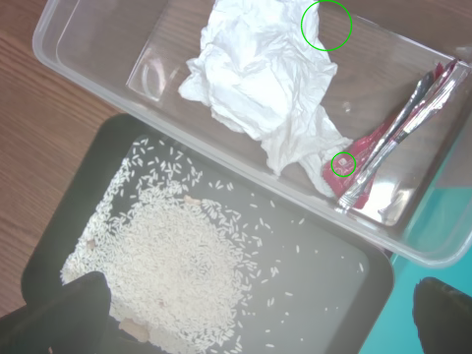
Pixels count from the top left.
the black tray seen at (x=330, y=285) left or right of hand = Right.
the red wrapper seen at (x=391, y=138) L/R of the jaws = Right.
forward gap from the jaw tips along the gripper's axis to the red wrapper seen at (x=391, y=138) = 15.6cm.
